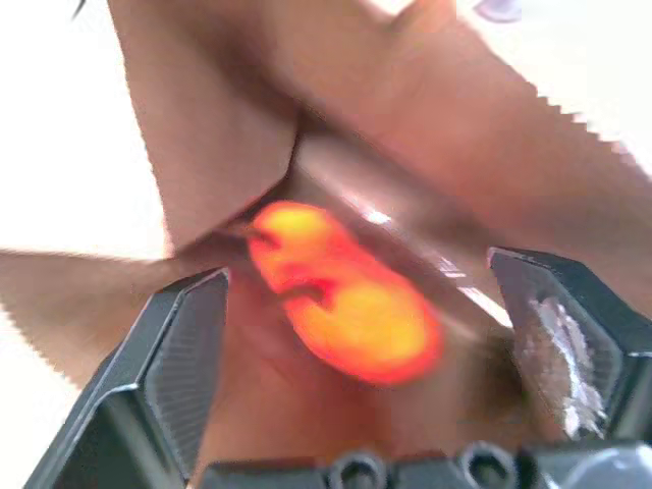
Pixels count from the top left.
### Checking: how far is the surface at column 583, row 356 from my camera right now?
67 mm

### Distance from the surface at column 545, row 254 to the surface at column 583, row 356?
26 mm

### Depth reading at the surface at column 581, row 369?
68 mm

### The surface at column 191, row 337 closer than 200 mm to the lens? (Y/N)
Y

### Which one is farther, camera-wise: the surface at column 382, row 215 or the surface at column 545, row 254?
the surface at column 382, row 215

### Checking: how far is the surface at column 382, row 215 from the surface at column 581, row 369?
153 mm

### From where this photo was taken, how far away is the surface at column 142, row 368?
63 mm

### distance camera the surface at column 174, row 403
69 mm

